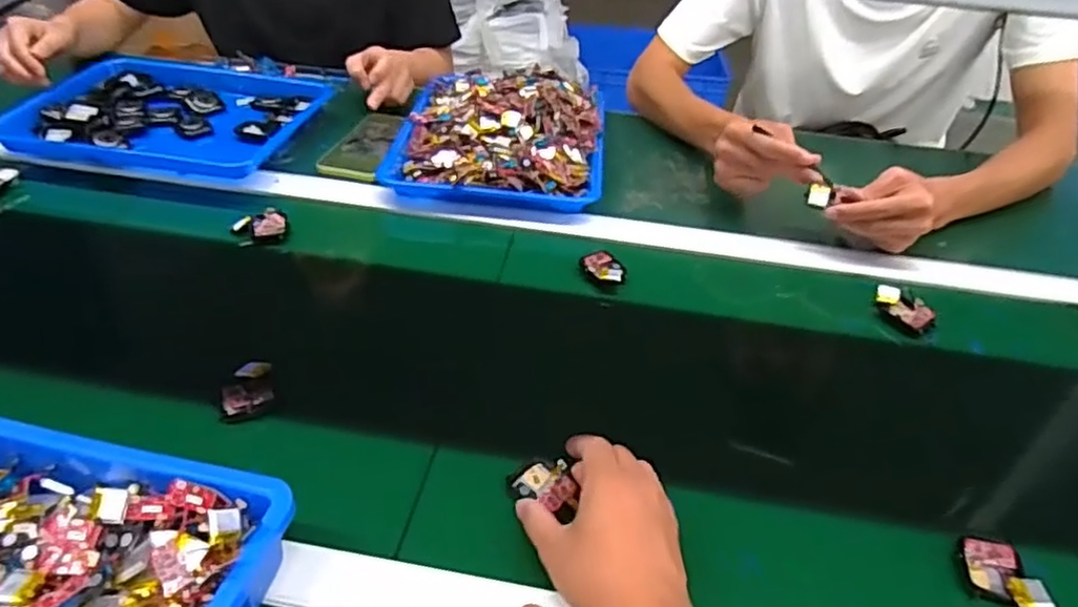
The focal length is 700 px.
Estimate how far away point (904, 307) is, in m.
0.667
